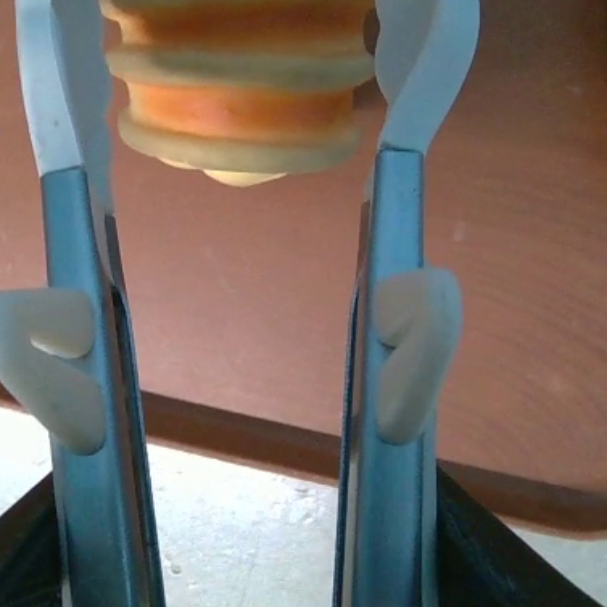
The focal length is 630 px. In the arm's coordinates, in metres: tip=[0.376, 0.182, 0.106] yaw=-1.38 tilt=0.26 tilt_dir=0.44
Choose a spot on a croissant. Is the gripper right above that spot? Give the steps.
Croissant: at (240, 0)
Going straight down, the gripper lands at: (267, 312)
Offset right in the image ≈ -0.003 m
Offset up in the image ≈ 0.079 m
Image right, in the arm's axes = (cos(yaw), sin(yaw)) = (cos(-1.38), sin(-1.38)) = (0.190, -0.982)
Image up, in the arm's axes = (-sin(yaw), cos(yaw)) = (0.982, 0.190)
Move = offset right · image right + offset up · image up = -0.003 · (0.190, -0.982) + 0.079 · (0.982, 0.190) = (0.077, 0.018) m
Target = tip + move = (0.376, 0.182) + (0.077, 0.018) = (0.453, 0.200) m
Length of the move = √(0.077² + 0.018²) = 0.079 m
Lined up (within 0.02 m)? 0.079 ≥ 0.02, so no
